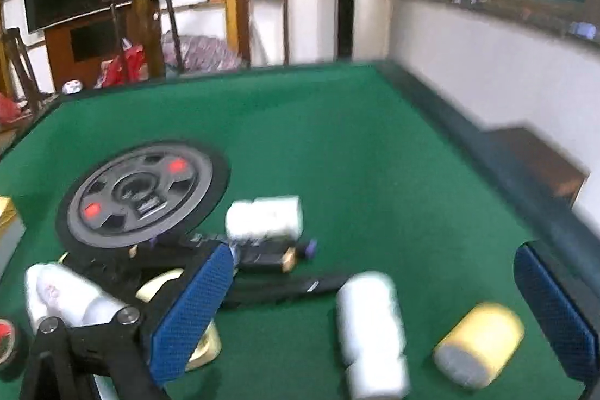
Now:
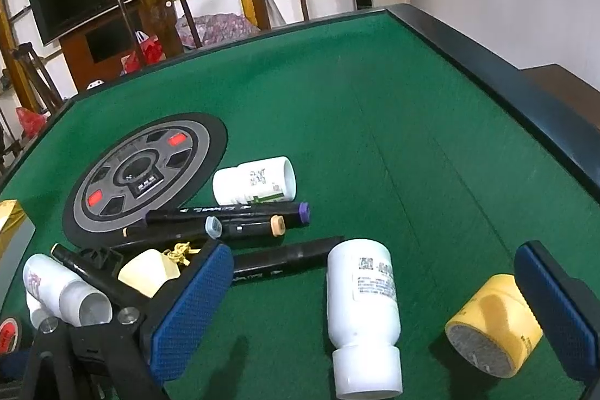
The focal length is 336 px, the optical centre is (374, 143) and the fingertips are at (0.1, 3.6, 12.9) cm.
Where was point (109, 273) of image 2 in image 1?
[124, 289]
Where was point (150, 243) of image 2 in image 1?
[165, 265]
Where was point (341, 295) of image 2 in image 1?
[354, 319]
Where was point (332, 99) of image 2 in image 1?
[329, 147]
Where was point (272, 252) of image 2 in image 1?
[286, 282]
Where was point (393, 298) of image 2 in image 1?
[401, 320]
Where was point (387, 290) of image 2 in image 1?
[396, 313]
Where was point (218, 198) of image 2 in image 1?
[229, 231]
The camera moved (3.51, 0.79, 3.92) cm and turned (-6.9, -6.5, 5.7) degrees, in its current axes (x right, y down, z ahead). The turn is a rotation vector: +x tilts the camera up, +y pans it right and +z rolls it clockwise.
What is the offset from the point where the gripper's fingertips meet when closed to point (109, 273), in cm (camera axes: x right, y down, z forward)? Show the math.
Same point in image 1: (124, 289)
Lens distortion: too large to triangulate
Depth ≈ 15.2 cm
Right of the camera ≈ -16.9 cm
Down from the camera ≈ 8.3 cm
From the fingertips = (right, down, depth) − fingertips = (-16.9, 8.3, 15.2) − (0.1, 3.6, 12.9) = (-17.0, 4.7, 2.3) cm
If I closed now, would that point be between the fingertips? no
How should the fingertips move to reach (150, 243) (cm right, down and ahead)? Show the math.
Same point in image 1: (165, 265)
Lens distortion: too large to triangulate
Depth ≈ 18.8 cm
Right of the camera ≈ -15.6 cm
Down from the camera ≈ 6.9 cm
From the fingertips = (right, down, depth) − fingertips = (-15.6, 6.9, 18.8) − (0.1, 3.6, 12.9) = (-15.7, 3.3, 5.9) cm
If I closed now, would that point be between the fingertips? no
